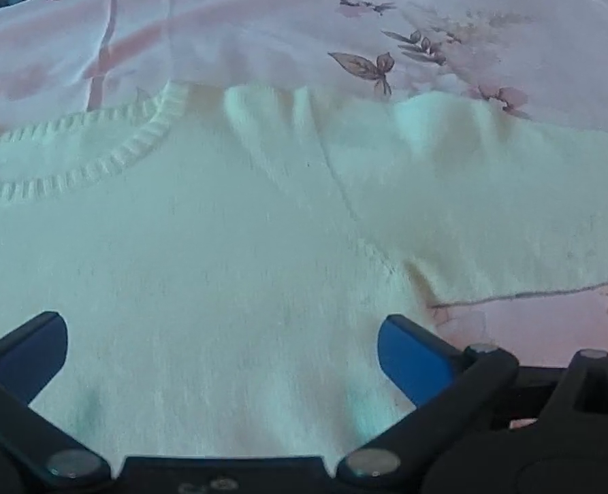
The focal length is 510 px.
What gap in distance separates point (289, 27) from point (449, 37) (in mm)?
133

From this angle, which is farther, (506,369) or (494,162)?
(494,162)

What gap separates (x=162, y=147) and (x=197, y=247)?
0.246 feet

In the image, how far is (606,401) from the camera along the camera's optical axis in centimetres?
8.5

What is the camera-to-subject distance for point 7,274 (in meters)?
0.221

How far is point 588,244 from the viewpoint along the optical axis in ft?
0.830

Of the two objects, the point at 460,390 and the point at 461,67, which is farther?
the point at 461,67

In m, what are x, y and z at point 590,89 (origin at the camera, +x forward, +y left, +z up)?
(0.345, -0.234, 0.117)

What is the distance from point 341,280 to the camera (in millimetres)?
234

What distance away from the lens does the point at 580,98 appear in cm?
33.8

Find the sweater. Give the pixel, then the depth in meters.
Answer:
(202, 269), 0.236 meters

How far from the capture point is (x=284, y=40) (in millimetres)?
371

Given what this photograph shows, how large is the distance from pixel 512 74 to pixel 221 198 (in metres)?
0.248

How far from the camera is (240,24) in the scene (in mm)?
381

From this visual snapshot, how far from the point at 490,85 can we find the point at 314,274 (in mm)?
213

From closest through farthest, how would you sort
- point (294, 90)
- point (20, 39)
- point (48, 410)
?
1. point (48, 410)
2. point (294, 90)
3. point (20, 39)

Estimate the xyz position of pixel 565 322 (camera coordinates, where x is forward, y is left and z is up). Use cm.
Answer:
(22.4, -12.9, -3.9)

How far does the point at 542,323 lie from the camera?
0.737 feet
